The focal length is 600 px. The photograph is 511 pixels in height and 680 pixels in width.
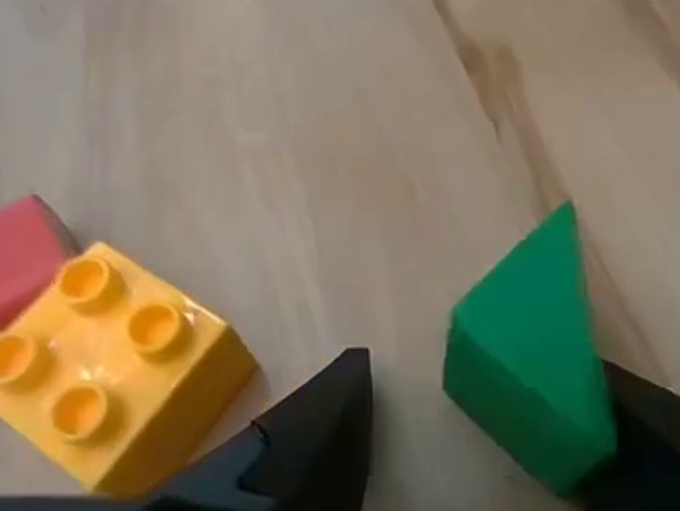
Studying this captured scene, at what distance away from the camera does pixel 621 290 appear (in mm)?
114

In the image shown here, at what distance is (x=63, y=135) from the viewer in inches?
6.11

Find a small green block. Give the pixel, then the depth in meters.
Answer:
(531, 355), 0.085 meters

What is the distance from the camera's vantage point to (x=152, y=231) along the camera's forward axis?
136 millimetres

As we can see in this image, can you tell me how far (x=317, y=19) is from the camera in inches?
6.57

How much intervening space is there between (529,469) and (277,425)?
48mm

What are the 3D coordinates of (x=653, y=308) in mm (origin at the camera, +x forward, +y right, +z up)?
(111, 62, -11)

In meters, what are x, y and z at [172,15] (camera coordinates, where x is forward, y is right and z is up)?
(0.174, -0.046, 0.066)

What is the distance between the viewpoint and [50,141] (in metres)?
0.155

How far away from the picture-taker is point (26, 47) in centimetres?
17.4

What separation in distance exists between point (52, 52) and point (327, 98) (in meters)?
0.078

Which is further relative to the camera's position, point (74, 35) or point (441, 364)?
point (74, 35)

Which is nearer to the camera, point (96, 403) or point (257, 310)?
point (96, 403)

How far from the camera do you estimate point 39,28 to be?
17.7cm

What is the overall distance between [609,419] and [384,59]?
0.359ft

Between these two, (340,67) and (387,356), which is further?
(340,67)

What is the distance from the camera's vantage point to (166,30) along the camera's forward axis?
0.171m

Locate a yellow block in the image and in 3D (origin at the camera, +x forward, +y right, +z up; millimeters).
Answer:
(109, 368), at (100, -36, -18)

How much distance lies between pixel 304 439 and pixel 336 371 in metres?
0.024
